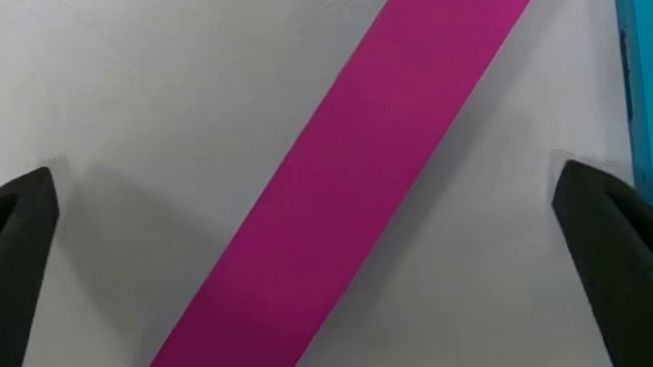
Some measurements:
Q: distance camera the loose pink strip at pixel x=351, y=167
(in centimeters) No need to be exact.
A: Roughly 12 centimeters from the viewpoint.
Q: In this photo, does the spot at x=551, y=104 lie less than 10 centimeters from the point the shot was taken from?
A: Nope
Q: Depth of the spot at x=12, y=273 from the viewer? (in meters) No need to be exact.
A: It's 0.10 meters away.
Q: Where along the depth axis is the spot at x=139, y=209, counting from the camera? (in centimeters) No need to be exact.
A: 13 centimeters.
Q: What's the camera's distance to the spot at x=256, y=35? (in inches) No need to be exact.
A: I'd say 5 inches.
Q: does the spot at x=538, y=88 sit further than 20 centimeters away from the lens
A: Nope
